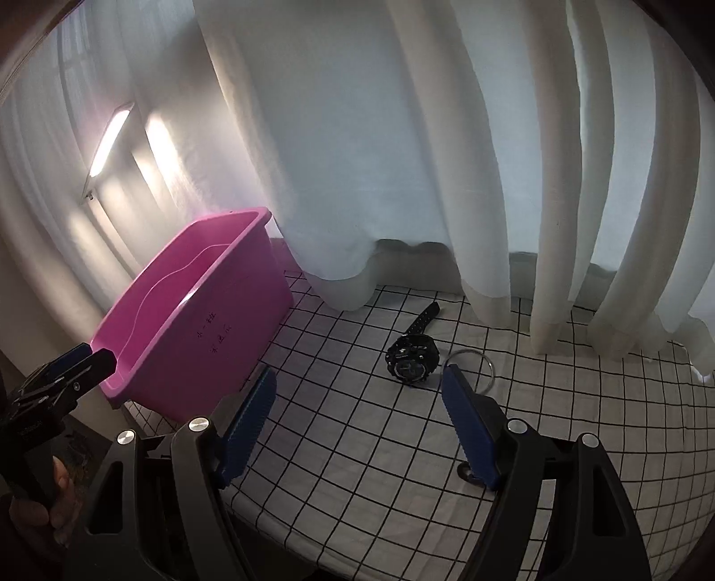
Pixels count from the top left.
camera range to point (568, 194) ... 0.166 m
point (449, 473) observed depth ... 0.257 m
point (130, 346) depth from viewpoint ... 0.376 m
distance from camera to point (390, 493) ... 0.258 m
